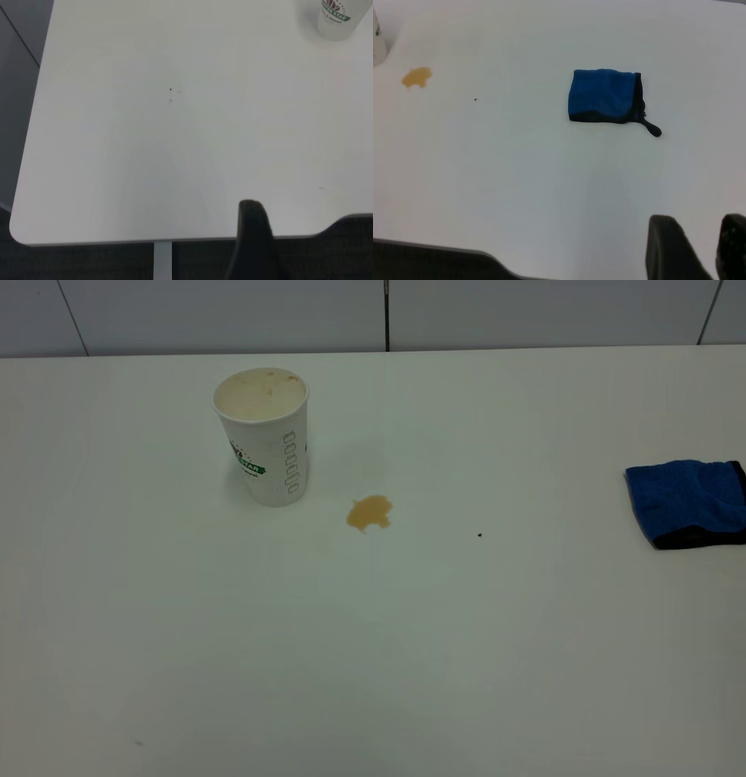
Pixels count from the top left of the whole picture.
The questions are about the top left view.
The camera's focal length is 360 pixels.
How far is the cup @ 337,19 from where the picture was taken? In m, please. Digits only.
0.546
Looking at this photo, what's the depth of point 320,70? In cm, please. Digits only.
56.0
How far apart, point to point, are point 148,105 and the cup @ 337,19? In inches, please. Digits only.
12.4
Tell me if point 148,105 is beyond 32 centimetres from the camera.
yes
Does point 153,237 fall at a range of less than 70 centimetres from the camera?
yes
